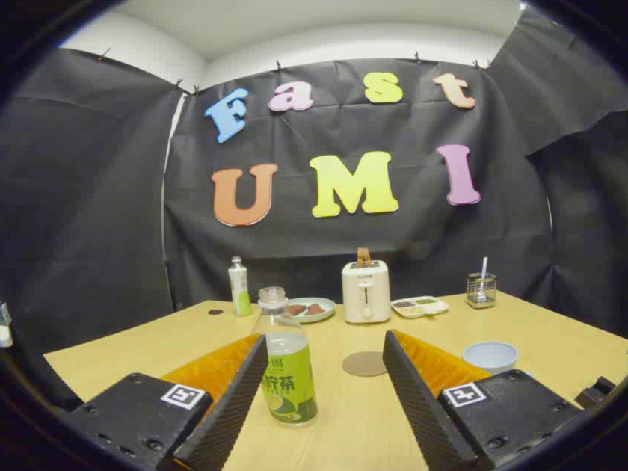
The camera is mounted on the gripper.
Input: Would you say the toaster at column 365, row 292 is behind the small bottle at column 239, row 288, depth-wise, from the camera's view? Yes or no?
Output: No.
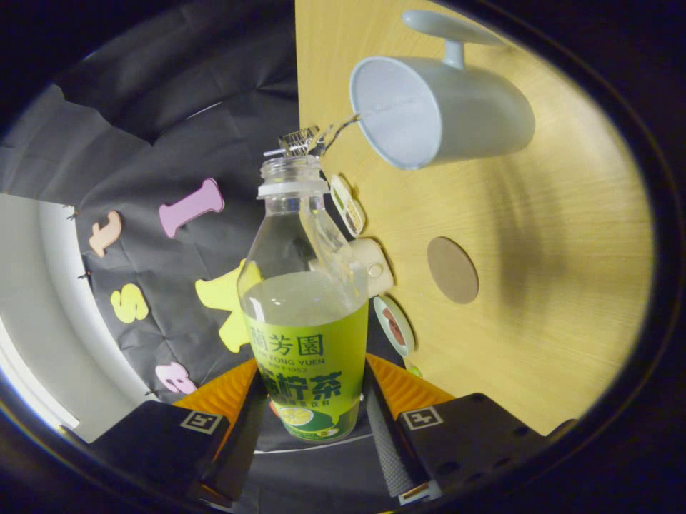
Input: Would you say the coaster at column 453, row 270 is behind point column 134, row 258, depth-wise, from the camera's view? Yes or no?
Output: No.
